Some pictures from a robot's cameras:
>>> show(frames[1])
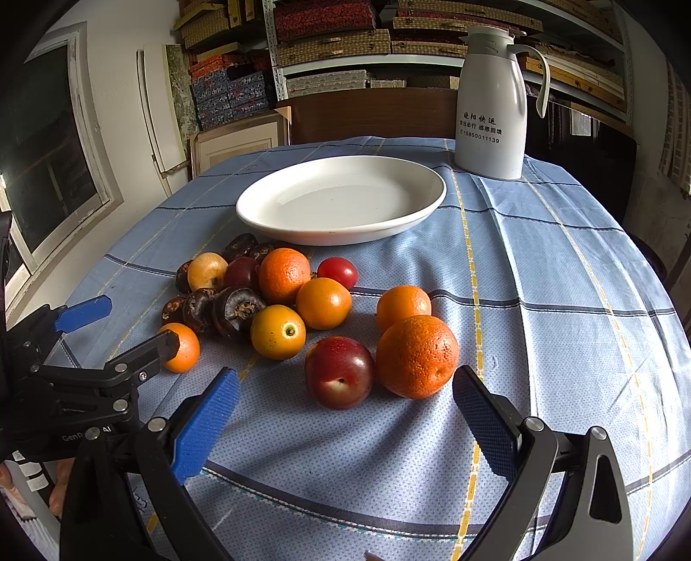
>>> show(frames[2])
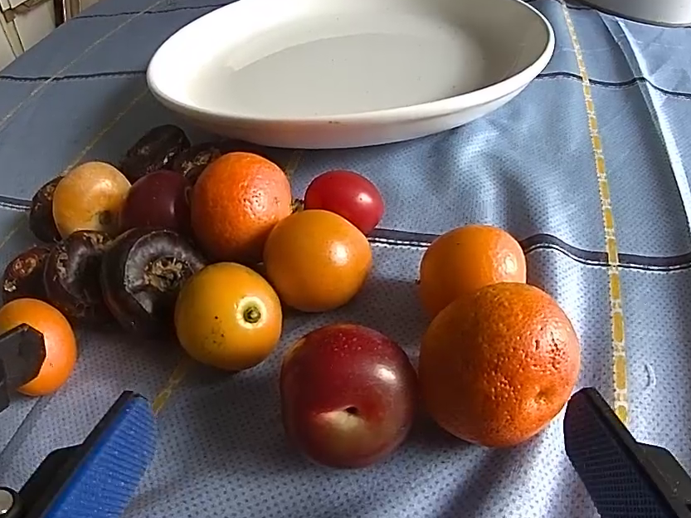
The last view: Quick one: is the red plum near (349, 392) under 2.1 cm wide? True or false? False.
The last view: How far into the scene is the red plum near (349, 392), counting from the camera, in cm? 13
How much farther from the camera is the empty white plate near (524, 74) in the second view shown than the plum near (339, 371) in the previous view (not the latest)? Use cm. 11
